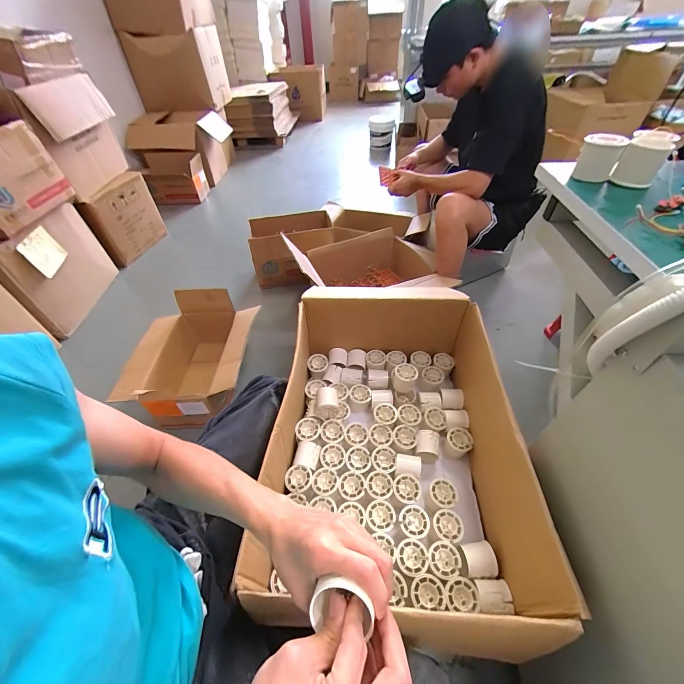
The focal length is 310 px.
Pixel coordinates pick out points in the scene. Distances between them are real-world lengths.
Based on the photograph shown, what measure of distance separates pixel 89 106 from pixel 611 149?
1971 millimetres

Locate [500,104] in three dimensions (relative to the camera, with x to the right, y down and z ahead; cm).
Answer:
(61.7, -92.1, 121.6)

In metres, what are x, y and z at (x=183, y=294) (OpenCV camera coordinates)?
(-0.560, -0.169, 1.106)

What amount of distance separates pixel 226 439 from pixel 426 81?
4.271 feet

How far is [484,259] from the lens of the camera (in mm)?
1376

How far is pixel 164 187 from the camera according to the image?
2.144 m

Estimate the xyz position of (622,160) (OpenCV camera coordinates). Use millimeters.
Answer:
(429, -278, 479)

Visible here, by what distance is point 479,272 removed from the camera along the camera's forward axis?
146.4 cm

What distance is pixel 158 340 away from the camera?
3.539 feet

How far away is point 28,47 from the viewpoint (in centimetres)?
122.6

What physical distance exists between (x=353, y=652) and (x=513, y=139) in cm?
134.5

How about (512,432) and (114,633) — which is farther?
(512,432)

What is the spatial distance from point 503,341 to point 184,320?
1270 millimetres

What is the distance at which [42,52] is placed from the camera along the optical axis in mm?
1296

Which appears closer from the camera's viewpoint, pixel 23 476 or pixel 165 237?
pixel 23 476

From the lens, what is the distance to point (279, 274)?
1488mm

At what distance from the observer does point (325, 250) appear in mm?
1377

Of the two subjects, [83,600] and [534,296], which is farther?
[534,296]

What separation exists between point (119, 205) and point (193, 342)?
98.6cm

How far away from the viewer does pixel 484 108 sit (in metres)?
1.217

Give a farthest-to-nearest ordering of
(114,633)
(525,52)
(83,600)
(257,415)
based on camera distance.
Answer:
(525,52)
(257,415)
(114,633)
(83,600)

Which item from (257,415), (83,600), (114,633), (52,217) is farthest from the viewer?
(52,217)

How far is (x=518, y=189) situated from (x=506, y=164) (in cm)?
14.7
